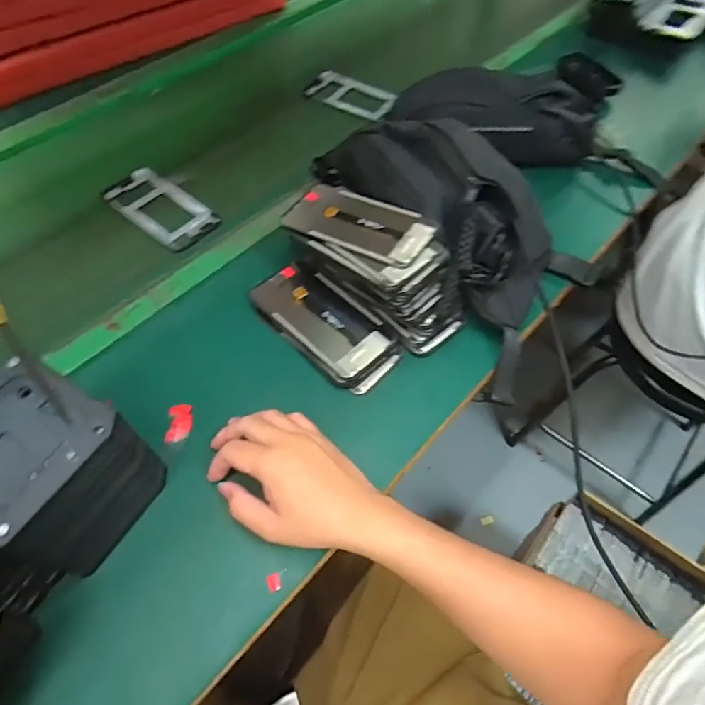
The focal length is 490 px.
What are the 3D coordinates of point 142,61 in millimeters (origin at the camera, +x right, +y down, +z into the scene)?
(-376, -523, 882)

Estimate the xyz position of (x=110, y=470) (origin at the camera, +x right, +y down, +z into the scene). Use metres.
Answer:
(-0.174, 0.085, 0.353)

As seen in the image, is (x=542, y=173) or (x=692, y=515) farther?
(x=692, y=515)

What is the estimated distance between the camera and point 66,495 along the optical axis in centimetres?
32.6

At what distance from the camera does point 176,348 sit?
1.684 ft

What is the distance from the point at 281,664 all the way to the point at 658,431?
44.36 inches

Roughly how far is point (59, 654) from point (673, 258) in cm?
88.0

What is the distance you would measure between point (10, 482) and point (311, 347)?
0.27m

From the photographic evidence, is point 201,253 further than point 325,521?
Yes

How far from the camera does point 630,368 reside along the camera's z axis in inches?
35.61

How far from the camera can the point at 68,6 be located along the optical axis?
0.76 metres

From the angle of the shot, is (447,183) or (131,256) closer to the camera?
(447,183)

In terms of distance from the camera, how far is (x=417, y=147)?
20.18 inches

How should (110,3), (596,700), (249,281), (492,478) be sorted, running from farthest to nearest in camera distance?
(492,478) → (110,3) → (249,281) → (596,700)

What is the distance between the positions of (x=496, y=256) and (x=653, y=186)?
0.32 metres

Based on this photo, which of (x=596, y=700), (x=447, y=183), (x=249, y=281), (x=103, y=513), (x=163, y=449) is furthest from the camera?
(x=249, y=281)

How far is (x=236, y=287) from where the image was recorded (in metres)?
0.56

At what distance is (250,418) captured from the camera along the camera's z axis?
429 millimetres

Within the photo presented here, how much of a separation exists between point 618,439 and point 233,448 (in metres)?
1.29

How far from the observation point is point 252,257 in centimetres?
57.6

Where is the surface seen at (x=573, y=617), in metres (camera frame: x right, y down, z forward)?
(0.157, 0.189, 0.349)

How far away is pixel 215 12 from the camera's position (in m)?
0.89

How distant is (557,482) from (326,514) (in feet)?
3.57
